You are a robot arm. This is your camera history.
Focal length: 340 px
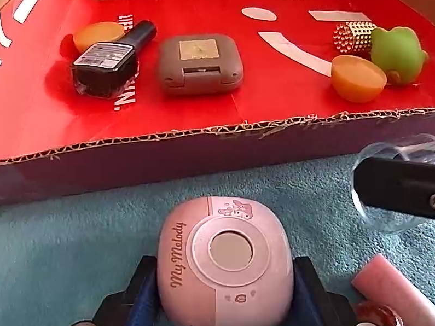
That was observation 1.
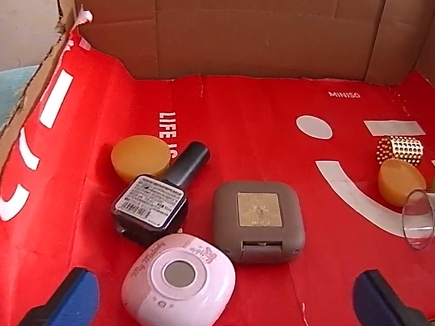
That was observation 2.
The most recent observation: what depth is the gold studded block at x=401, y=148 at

228 mm.

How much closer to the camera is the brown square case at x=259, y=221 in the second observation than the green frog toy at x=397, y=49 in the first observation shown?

28 mm.

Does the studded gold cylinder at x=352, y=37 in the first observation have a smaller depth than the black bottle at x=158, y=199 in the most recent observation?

No.

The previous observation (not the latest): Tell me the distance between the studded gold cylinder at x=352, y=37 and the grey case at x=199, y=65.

125 mm.

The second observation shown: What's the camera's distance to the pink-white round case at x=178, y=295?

137 mm.

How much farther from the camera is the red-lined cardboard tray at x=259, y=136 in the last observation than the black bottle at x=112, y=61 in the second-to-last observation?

72 mm.

